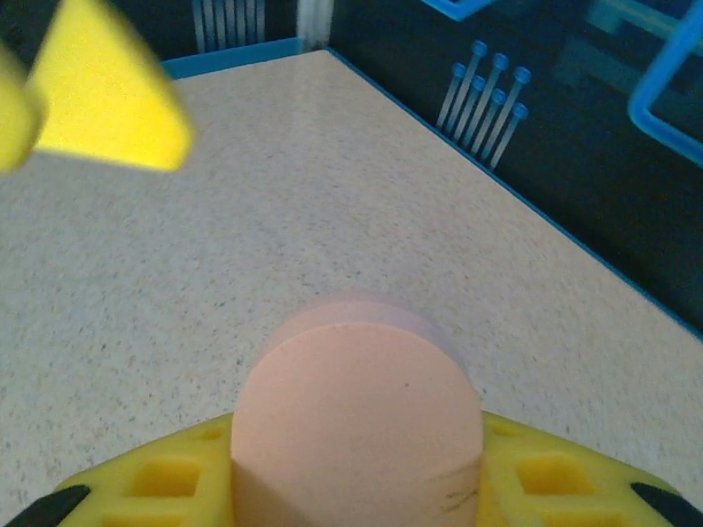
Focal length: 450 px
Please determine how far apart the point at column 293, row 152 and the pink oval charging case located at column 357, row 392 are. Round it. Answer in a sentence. It comes to 56cm.
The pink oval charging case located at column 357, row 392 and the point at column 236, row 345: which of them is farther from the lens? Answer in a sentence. The point at column 236, row 345 is more distant.
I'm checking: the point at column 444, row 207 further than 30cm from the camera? Yes
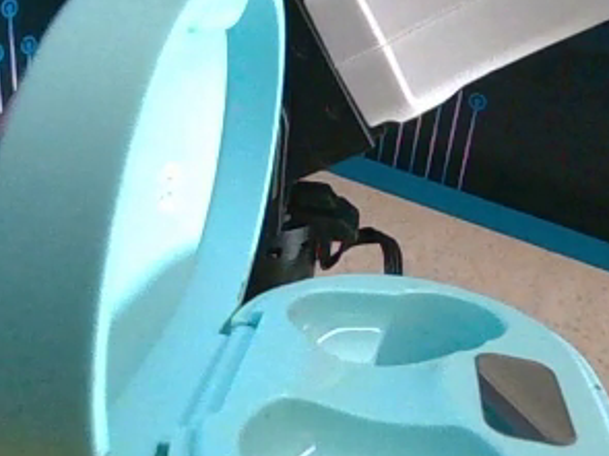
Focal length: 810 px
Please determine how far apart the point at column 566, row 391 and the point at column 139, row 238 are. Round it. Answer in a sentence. It comes to 4cm.
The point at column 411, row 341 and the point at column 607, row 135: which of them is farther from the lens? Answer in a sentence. The point at column 607, row 135 is more distant.
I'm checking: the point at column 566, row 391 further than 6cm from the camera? Yes
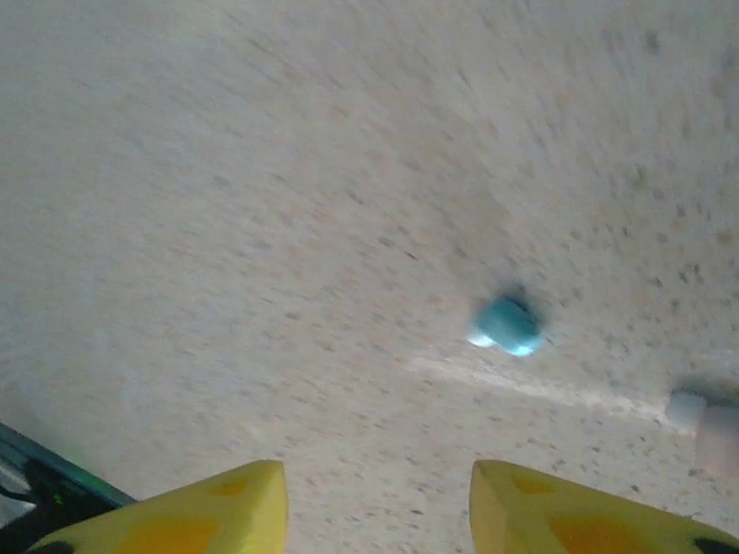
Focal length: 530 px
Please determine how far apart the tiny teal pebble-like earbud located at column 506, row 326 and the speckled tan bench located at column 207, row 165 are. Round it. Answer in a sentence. It comes to 17cm.
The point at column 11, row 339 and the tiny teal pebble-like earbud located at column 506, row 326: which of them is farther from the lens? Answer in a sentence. The point at column 11, row 339 is more distant.
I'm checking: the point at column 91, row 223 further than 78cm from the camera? No
